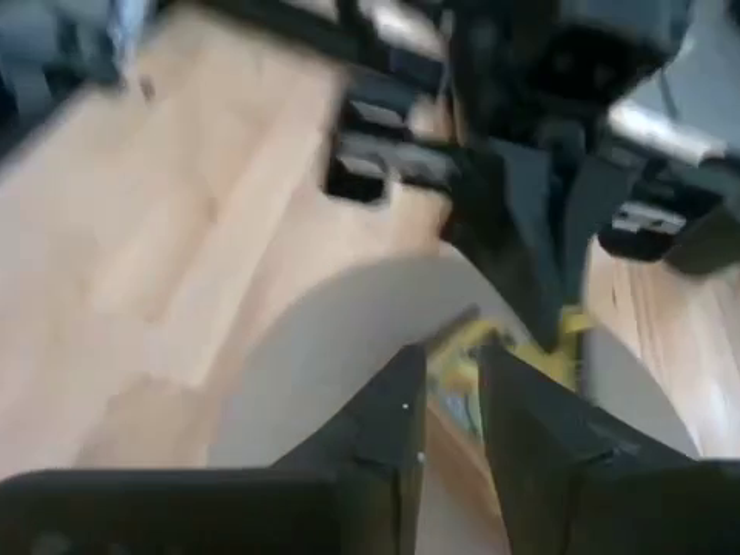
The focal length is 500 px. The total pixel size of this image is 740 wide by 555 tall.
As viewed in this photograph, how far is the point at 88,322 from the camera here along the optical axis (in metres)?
0.336

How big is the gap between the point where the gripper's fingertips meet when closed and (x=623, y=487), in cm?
5.7

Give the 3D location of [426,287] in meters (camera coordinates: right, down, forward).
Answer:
(0.048, 0.008, 0.420)

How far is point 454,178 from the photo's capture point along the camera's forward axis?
208 mm

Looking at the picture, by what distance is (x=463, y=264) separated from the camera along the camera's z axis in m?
0.446

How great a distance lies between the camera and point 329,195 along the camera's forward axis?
0.227 metres

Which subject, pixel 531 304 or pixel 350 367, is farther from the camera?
pixel 350 367

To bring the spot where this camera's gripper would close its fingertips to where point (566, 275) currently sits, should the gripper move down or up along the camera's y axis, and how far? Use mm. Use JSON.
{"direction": "up", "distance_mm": 20}

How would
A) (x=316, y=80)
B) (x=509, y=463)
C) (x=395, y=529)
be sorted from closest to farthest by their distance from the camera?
(x=395, y=529) → (x=509, y=463) → (x=316, y=80)

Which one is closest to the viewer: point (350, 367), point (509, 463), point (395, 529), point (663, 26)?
point (395, 529)

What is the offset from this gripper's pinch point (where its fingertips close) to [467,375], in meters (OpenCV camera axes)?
(0.045, 0.045, 0.216)

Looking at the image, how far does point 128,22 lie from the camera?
1.630 ft

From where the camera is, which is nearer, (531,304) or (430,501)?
(531,304)

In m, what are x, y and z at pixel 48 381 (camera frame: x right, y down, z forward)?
(-0.189, 0.062, 0.309)

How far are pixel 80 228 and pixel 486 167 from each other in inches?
12.20

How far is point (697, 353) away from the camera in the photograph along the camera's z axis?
45.7 cm

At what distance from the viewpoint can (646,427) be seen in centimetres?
39.0

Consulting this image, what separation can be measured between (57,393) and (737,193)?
0.596 m

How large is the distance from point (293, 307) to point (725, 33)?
466.3 cm

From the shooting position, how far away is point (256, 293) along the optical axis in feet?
1.241

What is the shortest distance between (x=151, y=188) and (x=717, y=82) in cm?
371.9

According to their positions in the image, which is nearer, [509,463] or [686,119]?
[509,463]

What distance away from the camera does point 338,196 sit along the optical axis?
228 millimetres

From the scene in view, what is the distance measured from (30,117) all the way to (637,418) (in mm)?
550

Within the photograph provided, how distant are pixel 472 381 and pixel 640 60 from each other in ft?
0.684

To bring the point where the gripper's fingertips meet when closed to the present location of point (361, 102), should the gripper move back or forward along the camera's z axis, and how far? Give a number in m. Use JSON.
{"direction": "forward", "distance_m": 0.084}

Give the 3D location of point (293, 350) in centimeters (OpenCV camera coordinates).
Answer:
(-5.3, 5.2, 35.8)
